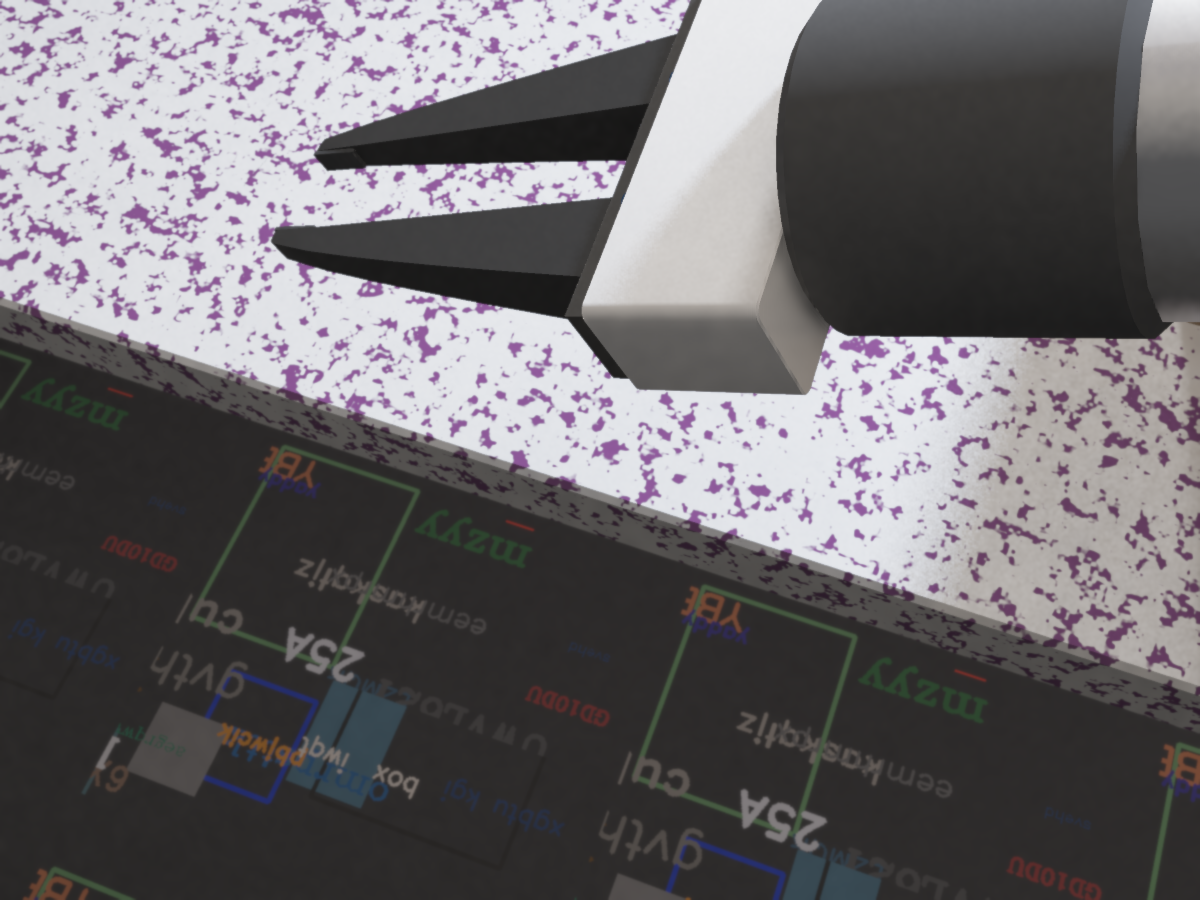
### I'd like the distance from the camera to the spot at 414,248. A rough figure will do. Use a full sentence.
The distance between the lens and the spot at 414,248 is 330mm.

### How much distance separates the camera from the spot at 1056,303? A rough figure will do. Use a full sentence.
The camera sees the spot at 1056,303 at a depth of 250mm.

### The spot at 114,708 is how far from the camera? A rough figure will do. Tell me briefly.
The spot at 114,708 appears at a camera distance of 1055mm.

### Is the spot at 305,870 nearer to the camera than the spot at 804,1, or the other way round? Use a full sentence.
In the comparison between the spot at 804,1 and the spot at 305,870, the closer to the camera is the spot at 804,1.

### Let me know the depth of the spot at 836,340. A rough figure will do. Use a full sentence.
Relative to the camera, the spot at 836,340 sits at a depth of 466mm.

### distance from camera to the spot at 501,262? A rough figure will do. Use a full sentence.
The distance from the camera to the spot at 501,262 is 311mm.

